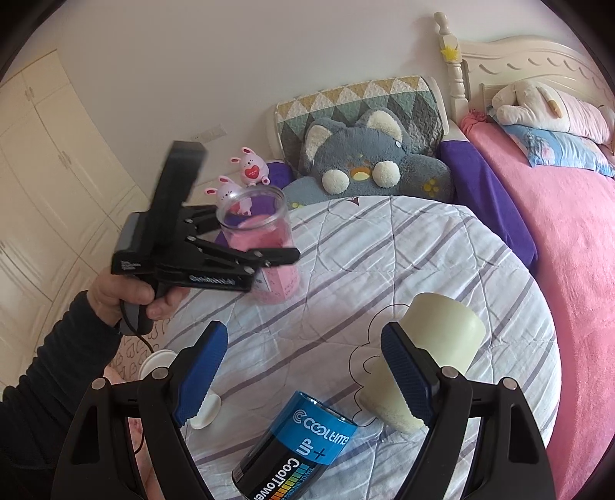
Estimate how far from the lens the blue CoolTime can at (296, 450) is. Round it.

About 14cm

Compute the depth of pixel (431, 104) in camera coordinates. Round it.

About 64cm

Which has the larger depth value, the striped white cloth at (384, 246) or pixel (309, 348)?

The striped white cloth at (384, 246)

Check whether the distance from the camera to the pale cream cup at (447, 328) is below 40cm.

Yes

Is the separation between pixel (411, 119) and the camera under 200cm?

Yes

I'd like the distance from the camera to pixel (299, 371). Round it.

About 24cm

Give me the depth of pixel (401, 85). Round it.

About 67cm

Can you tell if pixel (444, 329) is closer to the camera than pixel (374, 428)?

Yes

